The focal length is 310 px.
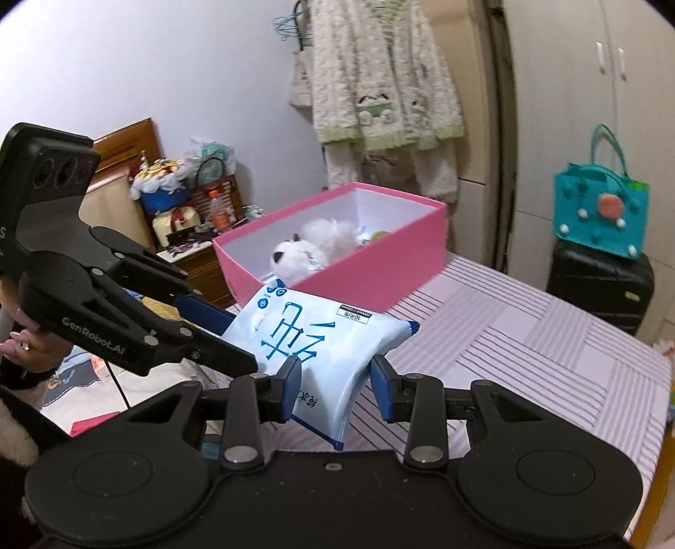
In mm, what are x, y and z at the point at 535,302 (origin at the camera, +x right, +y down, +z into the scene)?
(290, 13, 383)

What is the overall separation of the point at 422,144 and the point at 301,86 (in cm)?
68.4

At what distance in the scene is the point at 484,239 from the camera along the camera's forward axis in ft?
4.190

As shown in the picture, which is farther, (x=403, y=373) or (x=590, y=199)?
(x=590, y=199)

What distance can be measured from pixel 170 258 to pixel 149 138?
56.2 centimetres

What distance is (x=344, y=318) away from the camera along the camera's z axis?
0.550 feet

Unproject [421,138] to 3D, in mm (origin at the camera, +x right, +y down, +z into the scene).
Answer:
(321, -558, 1006)

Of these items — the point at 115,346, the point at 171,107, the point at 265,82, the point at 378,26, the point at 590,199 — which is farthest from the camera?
the point at 265,82

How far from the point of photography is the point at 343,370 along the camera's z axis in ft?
0.483

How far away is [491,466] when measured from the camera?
1.84 inches

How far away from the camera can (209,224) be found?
116.4 centimetres

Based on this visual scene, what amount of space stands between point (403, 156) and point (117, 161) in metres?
1.286

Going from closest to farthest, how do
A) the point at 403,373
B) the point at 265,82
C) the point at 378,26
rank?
the point at 403,373 < the point at 378,26 < the point at 265,82

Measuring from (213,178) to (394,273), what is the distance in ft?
3.668

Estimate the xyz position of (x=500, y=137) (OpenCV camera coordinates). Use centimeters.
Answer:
(47.0, -43.6, 71.2)

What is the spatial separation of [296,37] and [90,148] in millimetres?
1529

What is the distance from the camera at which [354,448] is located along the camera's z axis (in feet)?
0.879

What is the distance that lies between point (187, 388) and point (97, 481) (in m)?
0.051

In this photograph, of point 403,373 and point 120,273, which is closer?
point 120,273

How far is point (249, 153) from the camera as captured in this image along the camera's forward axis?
4.504 ft

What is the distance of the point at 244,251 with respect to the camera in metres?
0.476

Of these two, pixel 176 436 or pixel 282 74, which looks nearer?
pixel 176 436

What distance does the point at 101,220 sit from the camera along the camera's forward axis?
99.7 cm
